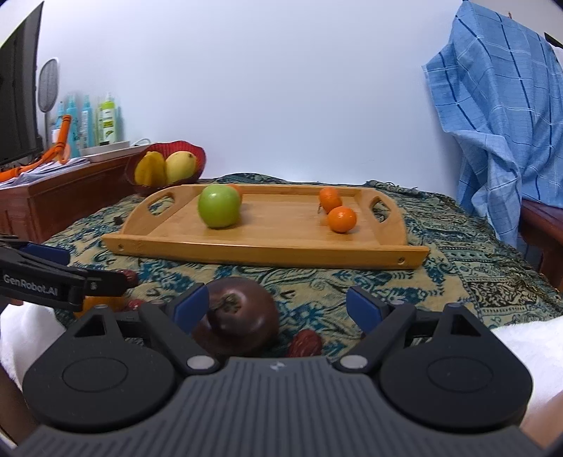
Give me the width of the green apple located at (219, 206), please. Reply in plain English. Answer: Measured across, the green apple located at (219, 206) comes to 5.9 cm.
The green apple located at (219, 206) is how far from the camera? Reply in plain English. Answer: The green apple located at (219, 206) lies at roughly 33.1 cm from the camera.
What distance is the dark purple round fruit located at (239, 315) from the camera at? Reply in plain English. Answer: From the look of it, the dark purple round fruit located at (239, 315) is 16.4 cm from the camera.
